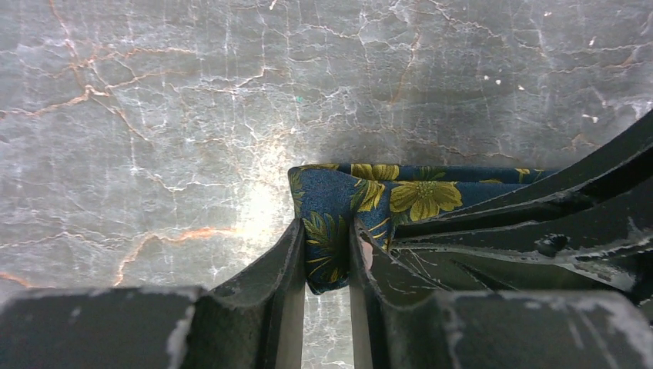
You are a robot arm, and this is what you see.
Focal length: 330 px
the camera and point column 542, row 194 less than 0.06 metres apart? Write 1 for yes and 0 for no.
0
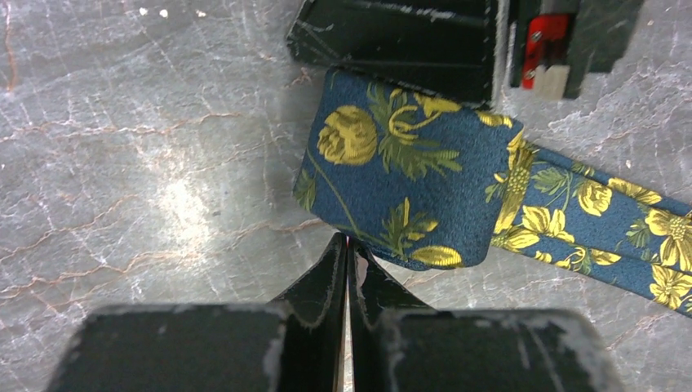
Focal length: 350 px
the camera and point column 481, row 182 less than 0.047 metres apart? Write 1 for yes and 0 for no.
0
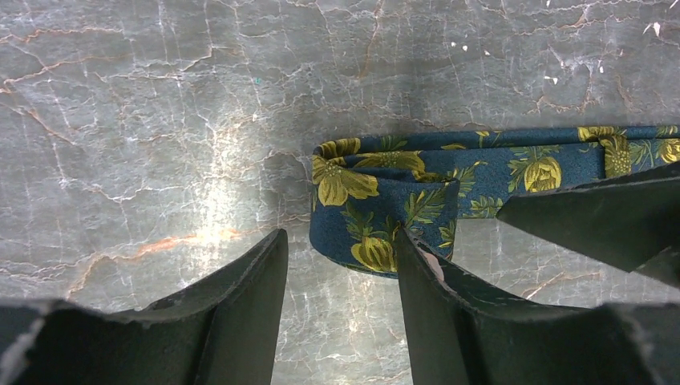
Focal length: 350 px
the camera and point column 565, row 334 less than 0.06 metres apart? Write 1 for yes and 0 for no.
1
